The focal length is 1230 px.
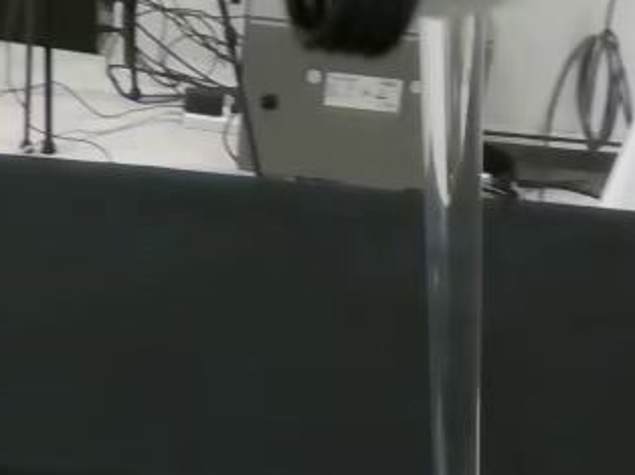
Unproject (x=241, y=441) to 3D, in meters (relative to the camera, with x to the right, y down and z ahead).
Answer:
(-0.036, 0.098, 0.587)

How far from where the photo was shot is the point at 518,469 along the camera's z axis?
595 millimetres

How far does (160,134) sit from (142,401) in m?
2.001

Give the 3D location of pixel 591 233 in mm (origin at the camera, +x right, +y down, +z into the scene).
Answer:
(181, -2, 828)

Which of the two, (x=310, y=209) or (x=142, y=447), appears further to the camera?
(x=310, y=209)

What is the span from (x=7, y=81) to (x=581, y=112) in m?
1.234

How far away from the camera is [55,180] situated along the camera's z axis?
804 millimetres

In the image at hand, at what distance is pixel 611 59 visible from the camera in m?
2.628

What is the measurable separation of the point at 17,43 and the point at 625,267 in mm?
2151

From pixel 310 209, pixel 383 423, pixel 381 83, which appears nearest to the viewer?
pixel 383 423

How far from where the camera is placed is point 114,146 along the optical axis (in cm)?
248.7

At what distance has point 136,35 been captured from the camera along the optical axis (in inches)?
112.15

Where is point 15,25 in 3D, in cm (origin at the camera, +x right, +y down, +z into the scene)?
(-65.1, -45.6, 268.6)

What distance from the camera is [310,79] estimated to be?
2.180m

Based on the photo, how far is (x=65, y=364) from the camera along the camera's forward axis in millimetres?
624

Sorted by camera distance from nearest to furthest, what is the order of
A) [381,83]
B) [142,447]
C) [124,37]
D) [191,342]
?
[142,447] → [191,342] → [381,83] → [124,37]

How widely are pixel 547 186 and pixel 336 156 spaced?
25.22 inches

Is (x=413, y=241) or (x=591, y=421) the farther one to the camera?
(x=413, y=241)

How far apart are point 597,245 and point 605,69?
6.333 feet

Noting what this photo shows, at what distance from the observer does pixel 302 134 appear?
2224 millimetres

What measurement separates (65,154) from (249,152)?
407 mm

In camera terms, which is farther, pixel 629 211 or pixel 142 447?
pixel 629 211

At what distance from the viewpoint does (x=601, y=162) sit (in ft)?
8.891
